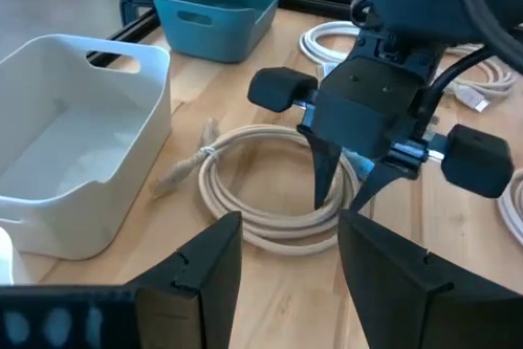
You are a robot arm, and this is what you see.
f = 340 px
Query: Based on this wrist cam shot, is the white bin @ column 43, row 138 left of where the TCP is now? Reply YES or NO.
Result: YES
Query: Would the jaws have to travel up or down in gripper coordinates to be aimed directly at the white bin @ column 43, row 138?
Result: down
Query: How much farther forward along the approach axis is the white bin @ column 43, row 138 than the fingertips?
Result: about 0.232 m
